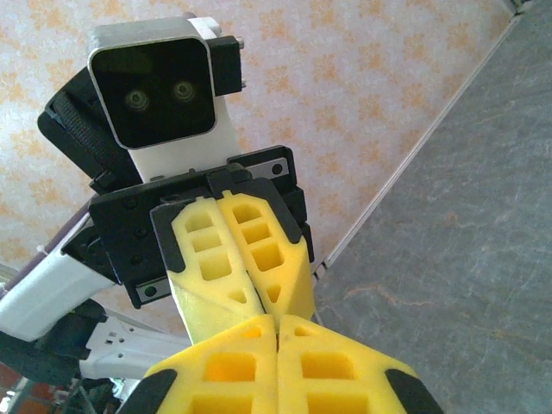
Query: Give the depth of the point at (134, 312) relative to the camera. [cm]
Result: 73.6
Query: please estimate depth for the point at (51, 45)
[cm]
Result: 56.1
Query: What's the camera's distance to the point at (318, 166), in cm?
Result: 71.3
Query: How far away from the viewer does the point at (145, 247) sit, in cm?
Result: 15.9
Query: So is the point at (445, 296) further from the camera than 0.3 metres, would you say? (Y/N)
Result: Y
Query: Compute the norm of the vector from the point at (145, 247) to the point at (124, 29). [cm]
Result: 9.2
